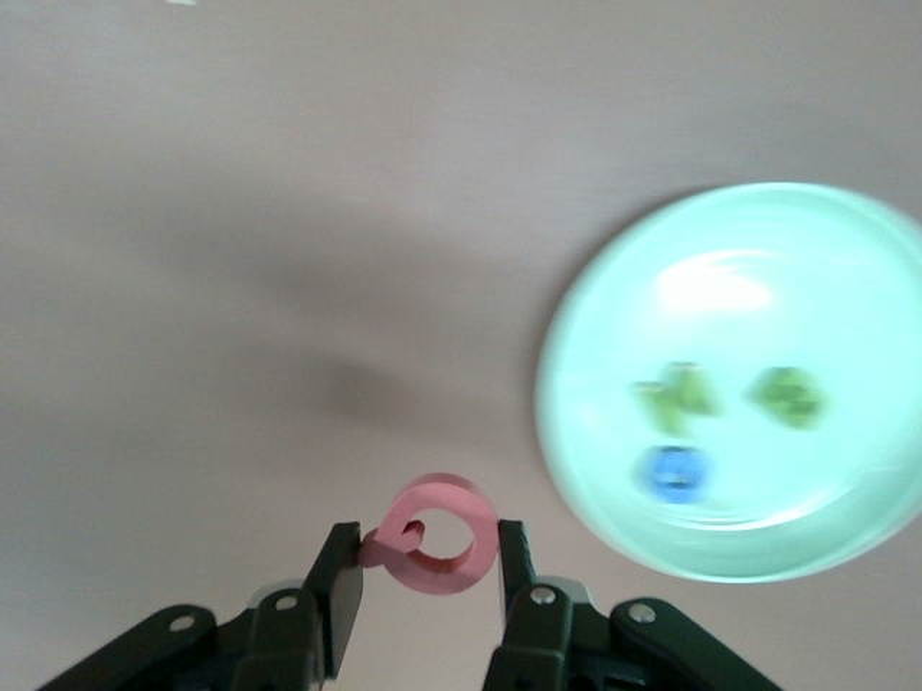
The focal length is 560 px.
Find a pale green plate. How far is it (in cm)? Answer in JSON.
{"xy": [728, 402], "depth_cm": 28.4}
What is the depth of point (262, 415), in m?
0.300
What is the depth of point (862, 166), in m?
0.264
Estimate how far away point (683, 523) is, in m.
0.294
